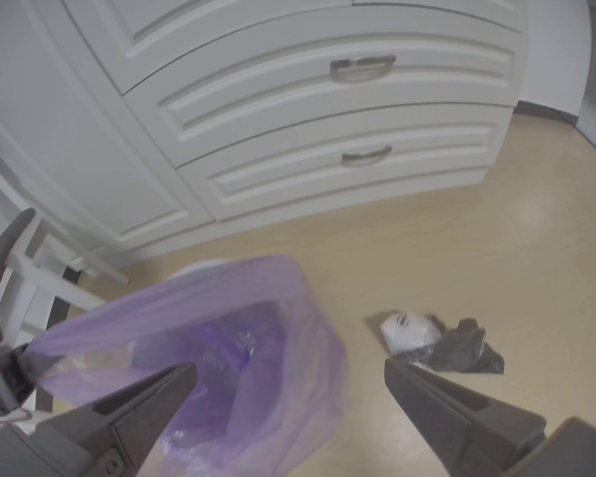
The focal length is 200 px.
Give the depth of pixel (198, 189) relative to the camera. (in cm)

44.7

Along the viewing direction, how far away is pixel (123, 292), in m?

0.582

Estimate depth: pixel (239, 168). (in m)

0.423

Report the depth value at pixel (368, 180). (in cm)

48.6

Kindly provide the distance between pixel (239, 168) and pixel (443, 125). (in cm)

45.2

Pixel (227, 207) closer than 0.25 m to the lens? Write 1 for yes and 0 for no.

0

